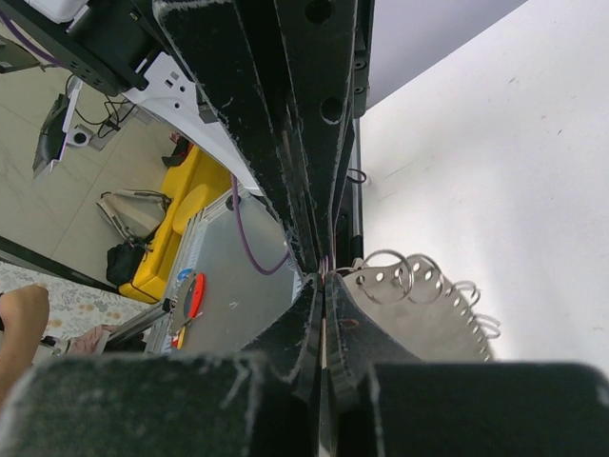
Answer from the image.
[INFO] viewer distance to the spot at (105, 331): 103.9 cm
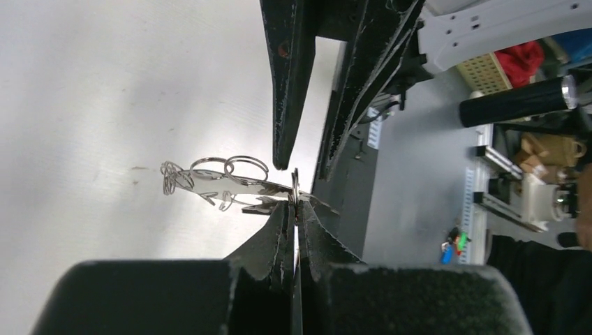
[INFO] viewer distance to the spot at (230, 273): 3.3 cm
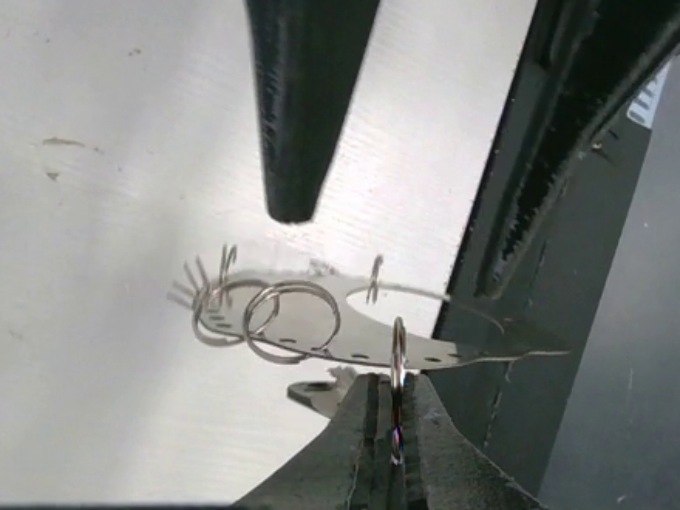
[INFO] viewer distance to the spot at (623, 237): 48.9 cm
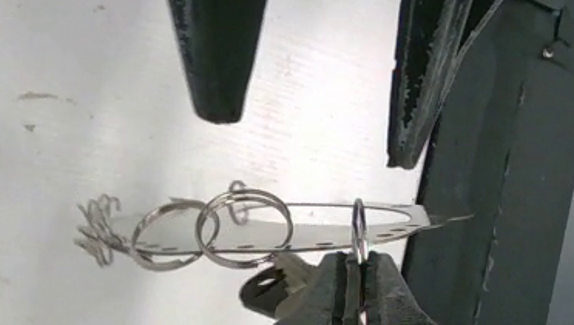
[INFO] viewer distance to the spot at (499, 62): 46.0 cm
